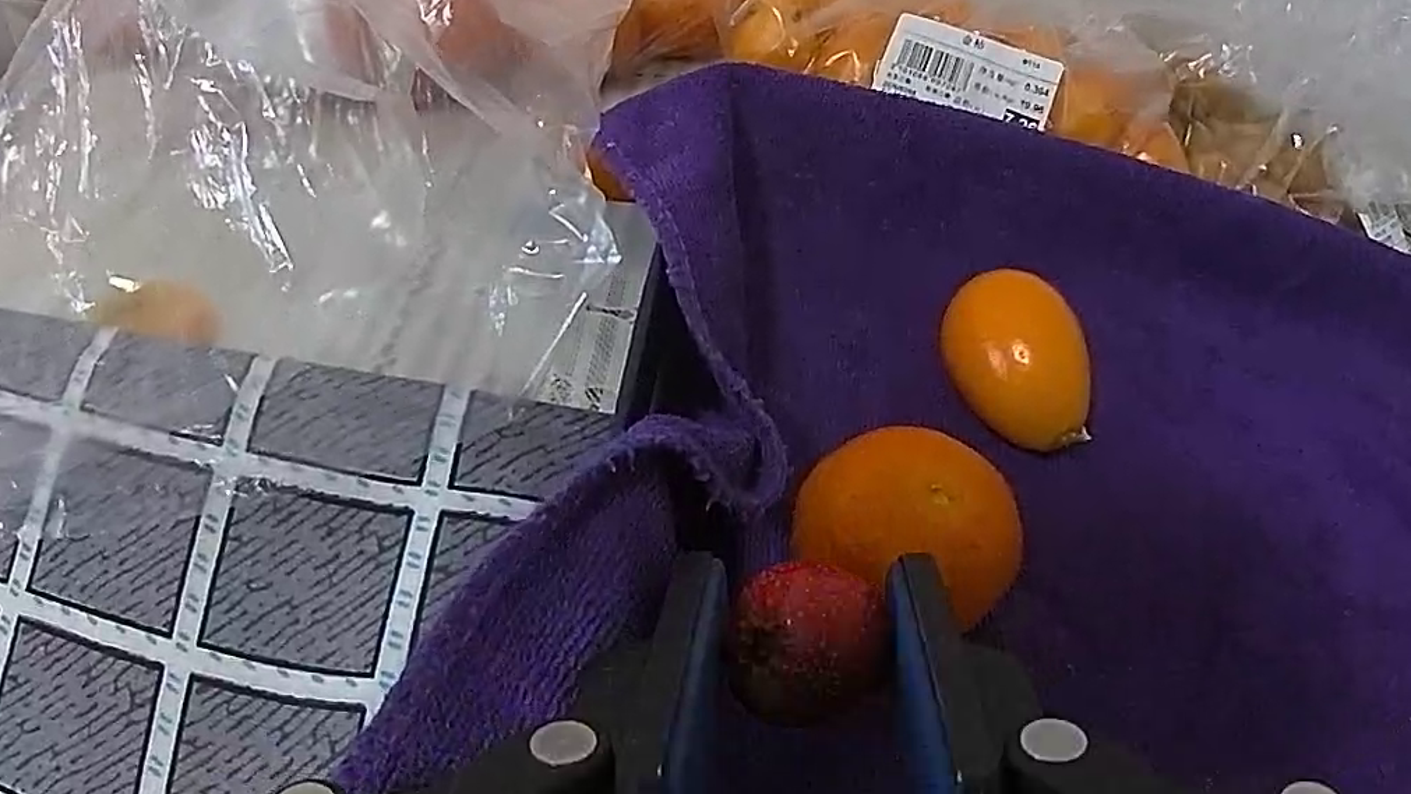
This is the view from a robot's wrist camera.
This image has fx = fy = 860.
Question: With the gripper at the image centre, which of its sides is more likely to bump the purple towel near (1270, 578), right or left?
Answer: Right

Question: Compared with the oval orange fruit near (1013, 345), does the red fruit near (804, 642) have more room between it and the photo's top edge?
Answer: Yes

